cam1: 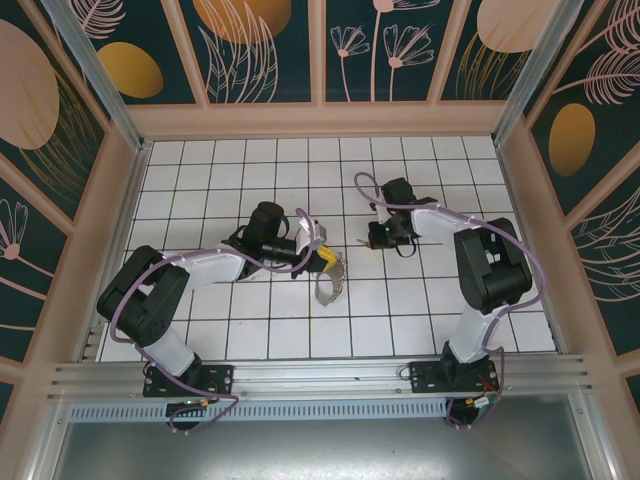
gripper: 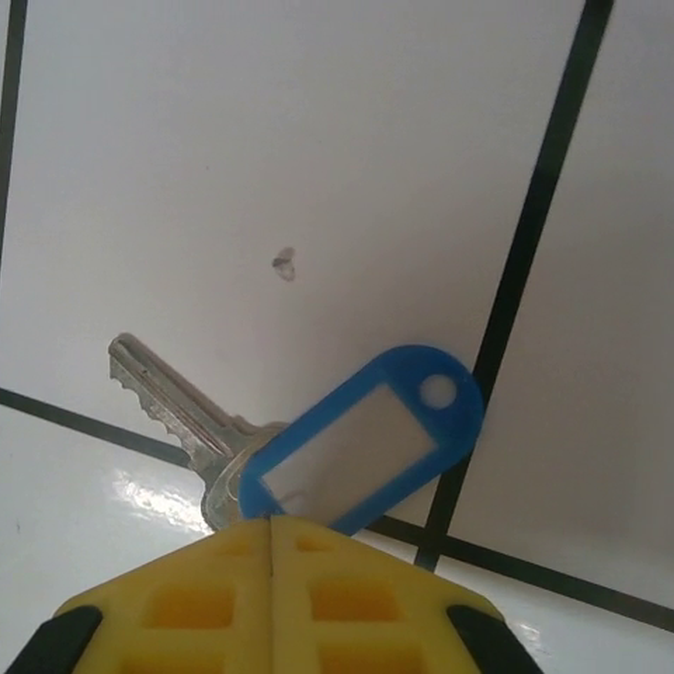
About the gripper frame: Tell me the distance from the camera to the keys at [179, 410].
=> 0.110 meters.
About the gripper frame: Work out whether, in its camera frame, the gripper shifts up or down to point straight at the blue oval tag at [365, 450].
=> Up.
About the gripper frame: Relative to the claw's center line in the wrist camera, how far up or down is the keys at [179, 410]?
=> Up 0.011 meters.
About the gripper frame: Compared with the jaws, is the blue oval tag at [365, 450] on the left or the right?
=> Right.
